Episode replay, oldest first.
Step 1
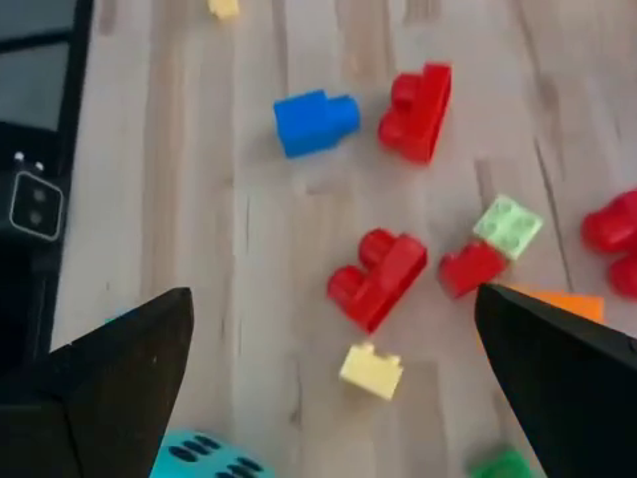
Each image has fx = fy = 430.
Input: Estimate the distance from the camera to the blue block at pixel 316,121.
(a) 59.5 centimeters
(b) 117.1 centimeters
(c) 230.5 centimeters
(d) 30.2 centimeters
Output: d
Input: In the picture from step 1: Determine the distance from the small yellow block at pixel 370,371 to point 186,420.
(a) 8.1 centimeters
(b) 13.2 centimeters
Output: b
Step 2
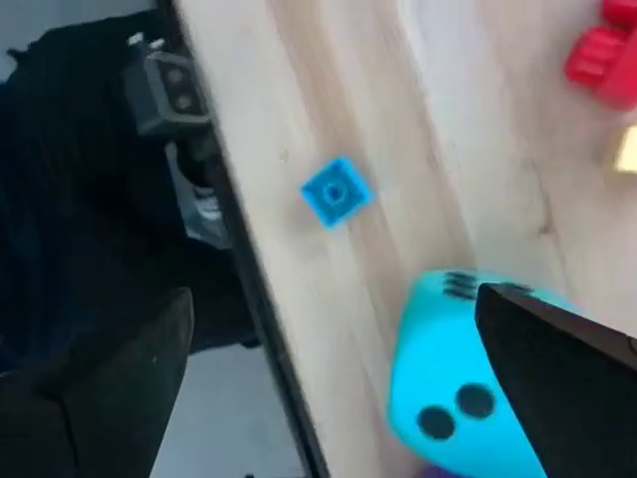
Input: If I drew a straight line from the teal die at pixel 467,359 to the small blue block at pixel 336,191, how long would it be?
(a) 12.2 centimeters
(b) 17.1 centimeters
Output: a
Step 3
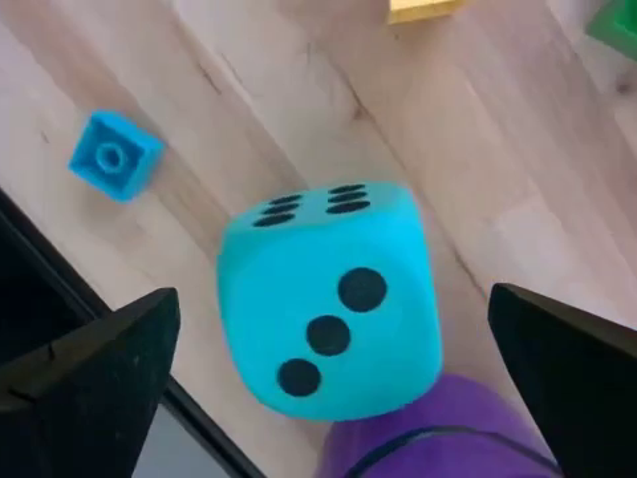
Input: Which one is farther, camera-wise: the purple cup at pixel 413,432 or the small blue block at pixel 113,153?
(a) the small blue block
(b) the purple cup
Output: a
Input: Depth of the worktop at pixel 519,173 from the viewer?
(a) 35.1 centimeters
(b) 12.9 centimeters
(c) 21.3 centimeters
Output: c
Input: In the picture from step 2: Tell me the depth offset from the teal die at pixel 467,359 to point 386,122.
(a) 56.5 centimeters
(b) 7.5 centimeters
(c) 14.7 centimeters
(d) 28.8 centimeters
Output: b
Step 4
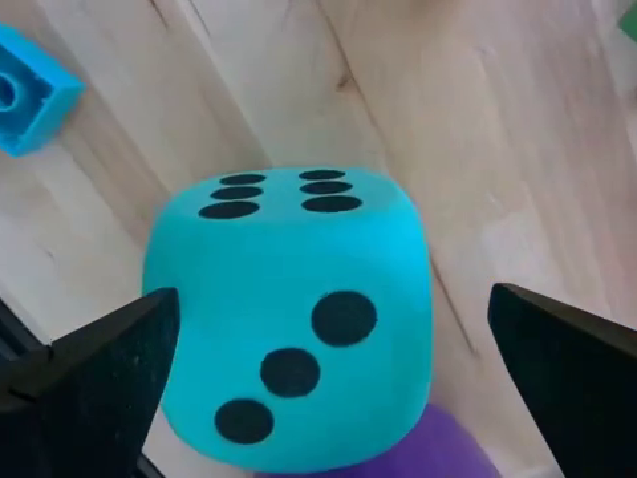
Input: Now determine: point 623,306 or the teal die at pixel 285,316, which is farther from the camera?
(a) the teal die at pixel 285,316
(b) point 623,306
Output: b
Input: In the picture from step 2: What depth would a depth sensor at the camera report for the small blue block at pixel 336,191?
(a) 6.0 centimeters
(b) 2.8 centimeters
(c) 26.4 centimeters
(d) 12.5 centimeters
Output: c
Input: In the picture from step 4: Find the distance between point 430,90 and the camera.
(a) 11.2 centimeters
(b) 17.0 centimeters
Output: b
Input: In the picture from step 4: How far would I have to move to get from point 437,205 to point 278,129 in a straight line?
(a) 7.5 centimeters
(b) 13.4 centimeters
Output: a
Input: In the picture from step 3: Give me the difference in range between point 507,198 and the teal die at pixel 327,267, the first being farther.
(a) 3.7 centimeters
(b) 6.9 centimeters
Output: b
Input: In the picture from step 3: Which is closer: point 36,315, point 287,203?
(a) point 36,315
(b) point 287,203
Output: b
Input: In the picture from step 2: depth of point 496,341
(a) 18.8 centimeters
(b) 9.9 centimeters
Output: b
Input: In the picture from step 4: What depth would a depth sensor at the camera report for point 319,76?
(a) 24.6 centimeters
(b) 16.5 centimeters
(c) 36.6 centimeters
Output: b
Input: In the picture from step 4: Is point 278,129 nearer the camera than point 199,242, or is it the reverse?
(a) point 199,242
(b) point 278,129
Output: a
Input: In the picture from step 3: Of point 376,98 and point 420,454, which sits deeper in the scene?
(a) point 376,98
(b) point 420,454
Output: a
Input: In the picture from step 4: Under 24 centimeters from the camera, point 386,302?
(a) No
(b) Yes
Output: b
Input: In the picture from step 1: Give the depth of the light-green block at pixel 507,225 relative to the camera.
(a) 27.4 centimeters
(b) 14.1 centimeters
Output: a
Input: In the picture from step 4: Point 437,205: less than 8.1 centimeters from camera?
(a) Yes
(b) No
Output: b
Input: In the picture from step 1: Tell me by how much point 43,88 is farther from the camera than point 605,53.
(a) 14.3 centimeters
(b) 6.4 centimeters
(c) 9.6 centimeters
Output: b
